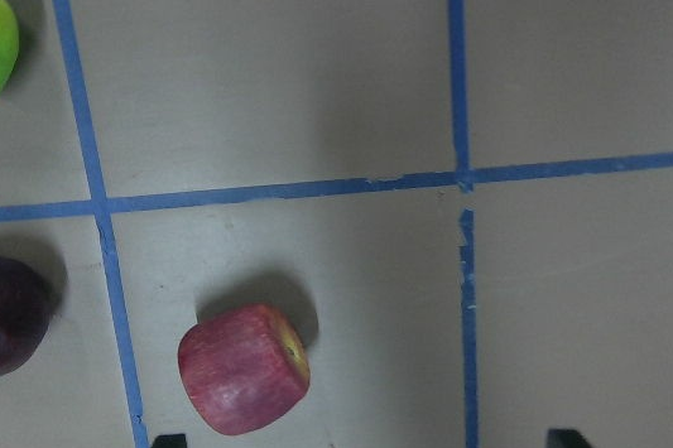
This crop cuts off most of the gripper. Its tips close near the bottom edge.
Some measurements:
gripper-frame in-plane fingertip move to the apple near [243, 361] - 58 mm left, 38 mm down.
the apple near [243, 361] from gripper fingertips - 193 mm.
